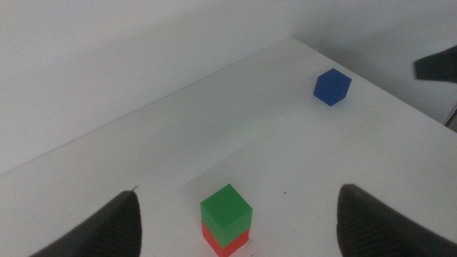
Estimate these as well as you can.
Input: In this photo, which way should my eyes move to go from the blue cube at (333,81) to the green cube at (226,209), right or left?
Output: left
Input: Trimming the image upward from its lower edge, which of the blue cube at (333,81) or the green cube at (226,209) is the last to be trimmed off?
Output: the blue cube
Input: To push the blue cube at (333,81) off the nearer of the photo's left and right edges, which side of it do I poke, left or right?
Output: left
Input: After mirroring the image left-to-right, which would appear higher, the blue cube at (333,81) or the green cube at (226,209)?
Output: the blue cube
